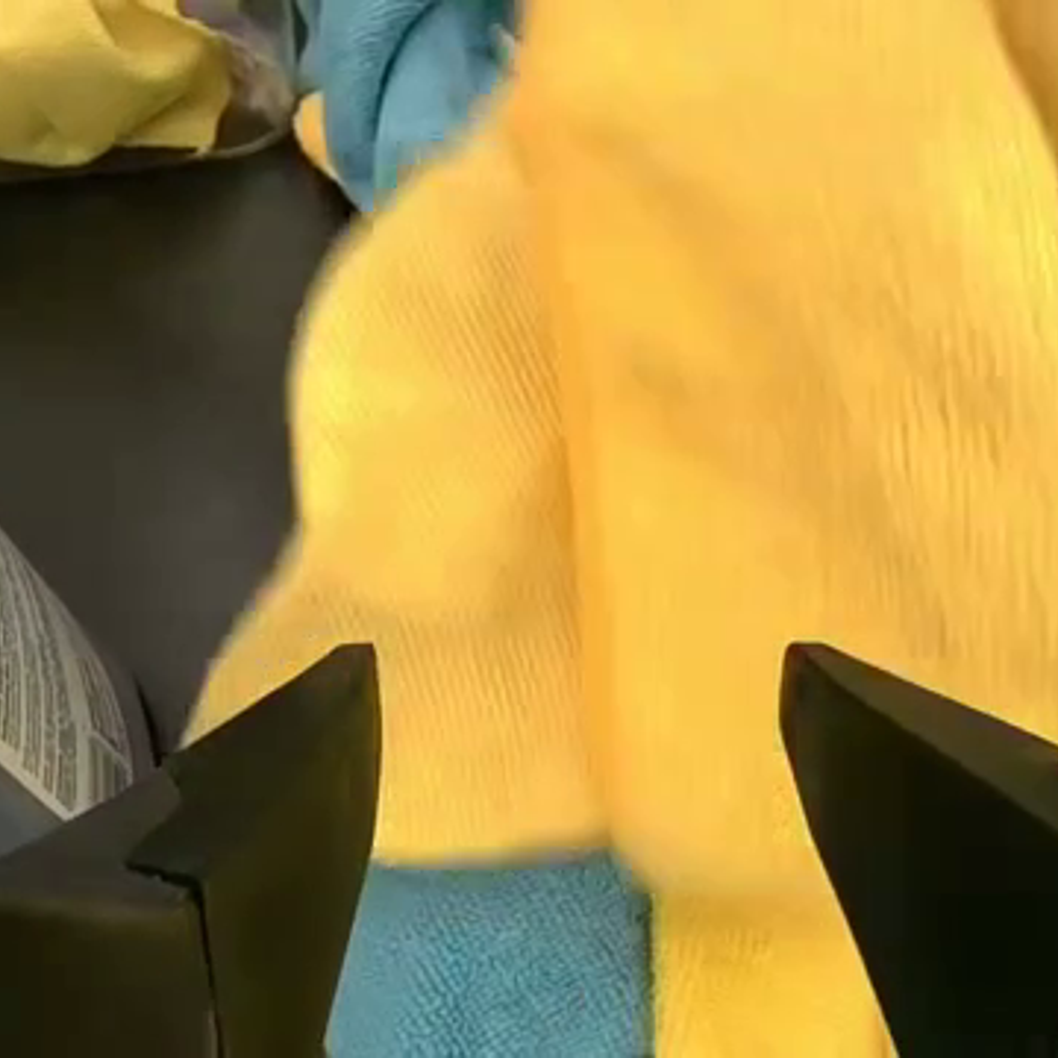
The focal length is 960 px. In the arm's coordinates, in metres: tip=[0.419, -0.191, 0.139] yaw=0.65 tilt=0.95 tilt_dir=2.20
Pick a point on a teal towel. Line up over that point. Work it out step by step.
Teal towel: at (495, 971)
Spot straight below the gripper: (539, 896)
Offset right in the image ≈ -0.009 m
Offset up in the image ≈ -0.012 m
Image right, in the arm's axes = (cos(yaw), sin(yaw)) = (cos(0.65), sin(0.65)) = (0.796, 0.605)
Image up, in the arm's axes = (-sin(yaw), cos(yaw)) = (-0.605, 0.796)
Move = offset right · image right + offset up · image up = -0.009 · (0.796, 0.605) + (-0.012) · (-0.605, 0.796) = (0.000, -0.015) m
Target = tip + move = (0.419, -0.191) + (0.000, -0.015) = (0.419, -0.206) m
Length of the move = √(0.000² + (-0.015)²) = 0.015 m
Already lined up (within 0.02 m)? 0.015 < 0.02, so yes
